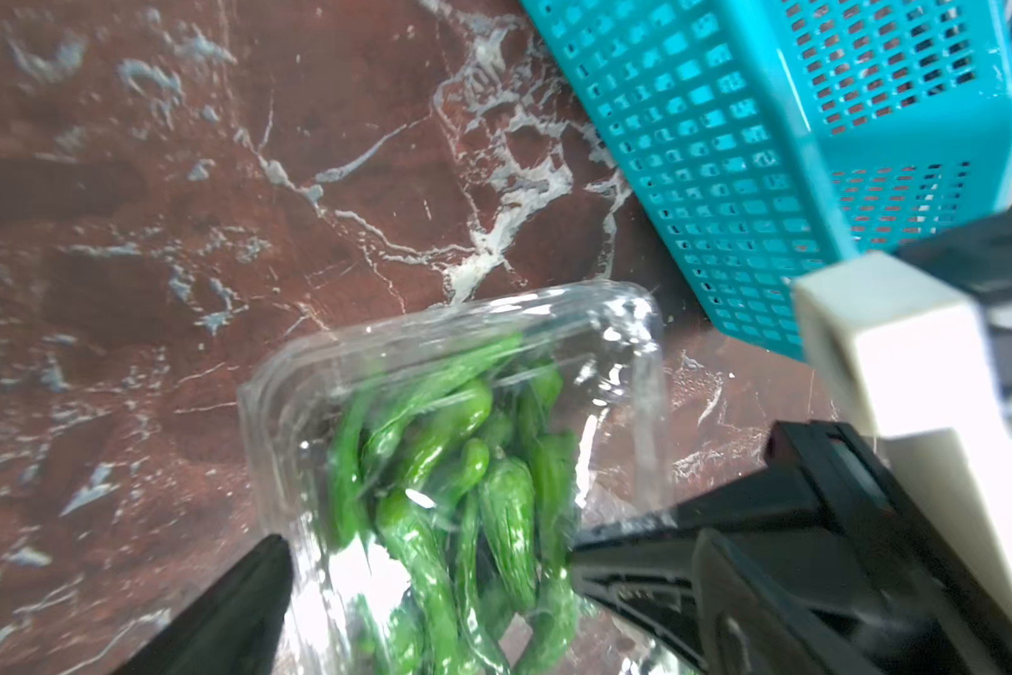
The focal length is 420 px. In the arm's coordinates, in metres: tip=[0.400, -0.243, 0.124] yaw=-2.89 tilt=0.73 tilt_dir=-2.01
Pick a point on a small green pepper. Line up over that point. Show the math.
Small green pepper: pixel (456, 421)
Going straight down, the gripper lands at: (401, 473)
Offset right in the image: about 0.020 m
Offset up in the image: about 0.017 m
Image right, in the arm's axes = (cos(yaw), sin(yaw)) = (cos(-2.89), sin(-2.89)) = (-0.969, -0.249)
Image up, in the arm's axes = (-sin(yaw), cos(yaw)) = (0.249, -0.969)
Move = offset right * image right + offset up * image up = 0.020 * (-0.969, -0.249) + 0.017 * (0.249, -0.969) = (-0.015, -0.021) m
Goal = tip + move = (0.400, -0.243) + (-0.015, -0.021) = (0.385, -0.264) m
Length of the move = sqrt((-0.015)^2 + (-0.021)^2) = 0.026 m
Lined up already (within 0.02 m)? 0.026 >= 0.02, so no
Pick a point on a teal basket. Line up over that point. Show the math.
Teal basket: pixel (747, 135)
Going straight down, the gripper lands at: (401, 473)
Offset right in the image: about 0.117 m
Offset up in the image: about 0.120 m
Image right, in the arm's axes = (cos(yaw), sin(yaw)) = (cos(-2.89), sin(-2.89)) = (-0.969, -0.249)
Image up, in the arm's axes = (-sin(yaw), cos(yaw)) = (0.249, -0.969)
Move = offset right * image right + offset up * image up = 0.117 * (-0.969, -0.249) + 0.120 * (0.249, -0.969) = (-0.083, -0.145) m
Goal = tip + move = (0.400, -0.243) + (-0.083, -0.145) = (0.317, -0.388) m
Length of the move = sqrt((-0.083)^2 + (-0.145)^2) = 0.167 m
Lined up already (within 0.02 m)? 0.167 >= 0.02, so no
